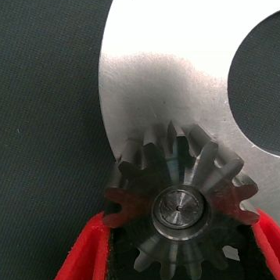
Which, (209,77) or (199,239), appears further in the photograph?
(209,77)

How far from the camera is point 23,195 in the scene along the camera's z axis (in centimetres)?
12.1

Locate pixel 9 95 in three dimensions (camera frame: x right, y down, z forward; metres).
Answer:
(-0.048, -0.016, 0.112)

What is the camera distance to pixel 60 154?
0.382 feet

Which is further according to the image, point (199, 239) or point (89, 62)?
point (89, 62)

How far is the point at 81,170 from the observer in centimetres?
11.8

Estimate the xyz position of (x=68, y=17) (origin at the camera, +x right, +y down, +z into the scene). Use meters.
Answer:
(-0.025, -0.042, 0.105)

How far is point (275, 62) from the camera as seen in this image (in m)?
0.105

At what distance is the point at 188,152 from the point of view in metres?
0.078

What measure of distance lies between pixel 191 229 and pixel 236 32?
0.065 meters

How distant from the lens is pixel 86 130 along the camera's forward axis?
0.113 metres

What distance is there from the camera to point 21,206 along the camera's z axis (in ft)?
0.402

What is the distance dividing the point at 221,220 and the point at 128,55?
6.0cm

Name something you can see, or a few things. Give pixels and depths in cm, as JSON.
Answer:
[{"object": "disc", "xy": [179, 52], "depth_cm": 10.1}, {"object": "planetary gear", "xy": [179, 185], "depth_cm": 7.7}]

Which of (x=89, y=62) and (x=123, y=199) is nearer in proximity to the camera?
(x=123, y=199)

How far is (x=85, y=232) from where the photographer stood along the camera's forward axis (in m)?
0.082

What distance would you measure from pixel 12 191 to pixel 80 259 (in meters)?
0.059
